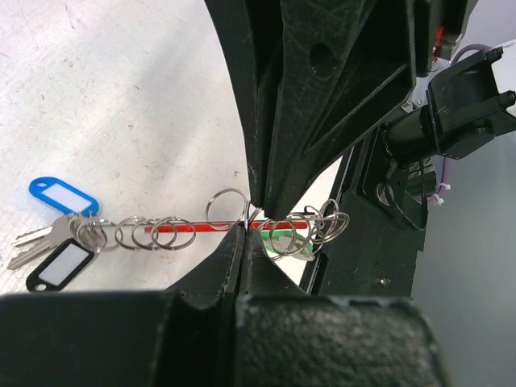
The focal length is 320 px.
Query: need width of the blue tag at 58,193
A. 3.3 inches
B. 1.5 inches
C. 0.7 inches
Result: C. 0.7 inches
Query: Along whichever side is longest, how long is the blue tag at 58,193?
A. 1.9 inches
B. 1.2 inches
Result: A. 1.9 inches
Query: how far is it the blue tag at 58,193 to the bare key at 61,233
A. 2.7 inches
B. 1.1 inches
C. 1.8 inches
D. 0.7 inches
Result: B. 1.1 inches
